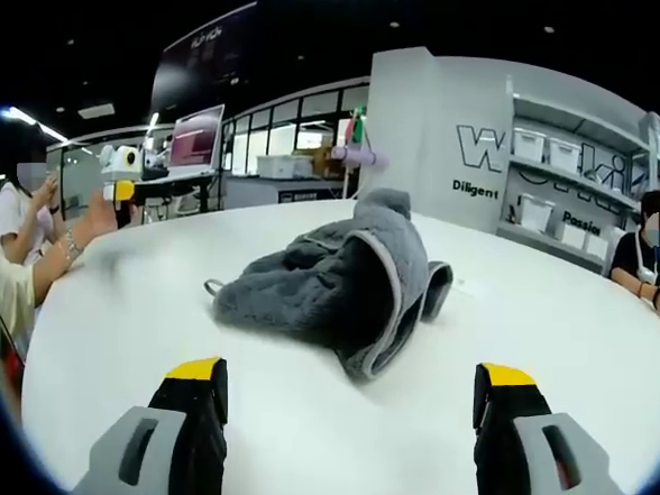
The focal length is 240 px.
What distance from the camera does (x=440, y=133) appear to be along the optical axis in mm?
2192

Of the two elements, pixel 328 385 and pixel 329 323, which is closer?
pixel 328 385

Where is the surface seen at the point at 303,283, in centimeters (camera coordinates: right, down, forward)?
(-2.6, 3.5, 23.2)

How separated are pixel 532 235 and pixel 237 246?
6.487 feet

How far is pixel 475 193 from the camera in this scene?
6.957 feet

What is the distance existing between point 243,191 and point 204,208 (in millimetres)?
1785

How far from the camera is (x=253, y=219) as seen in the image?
0.636m

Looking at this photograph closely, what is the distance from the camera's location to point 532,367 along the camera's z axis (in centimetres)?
14.8

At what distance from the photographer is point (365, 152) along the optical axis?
91.68 inches

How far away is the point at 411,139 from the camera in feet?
7.796

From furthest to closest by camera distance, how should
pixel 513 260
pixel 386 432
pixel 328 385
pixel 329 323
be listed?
pixel 513 260, pixel 329 323, pixel 328 385, pixel 386 432

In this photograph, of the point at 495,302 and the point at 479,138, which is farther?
the point at 479,138

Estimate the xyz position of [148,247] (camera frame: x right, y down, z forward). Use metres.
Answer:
(-0.374, -0.004, 0.384)

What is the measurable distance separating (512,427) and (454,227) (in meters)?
0.847

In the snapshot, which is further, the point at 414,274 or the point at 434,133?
the point at 434,133

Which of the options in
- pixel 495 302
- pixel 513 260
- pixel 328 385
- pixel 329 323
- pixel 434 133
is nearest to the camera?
pixel 328 385

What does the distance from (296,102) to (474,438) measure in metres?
5.450

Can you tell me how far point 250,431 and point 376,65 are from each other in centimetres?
334.8

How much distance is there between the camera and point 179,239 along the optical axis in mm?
439

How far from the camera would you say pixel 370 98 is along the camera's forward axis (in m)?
2.490

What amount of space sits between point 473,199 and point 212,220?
2.434 m

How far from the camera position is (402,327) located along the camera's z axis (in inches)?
8.05

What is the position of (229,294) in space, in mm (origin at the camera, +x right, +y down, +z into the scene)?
(-95, 44, 207)
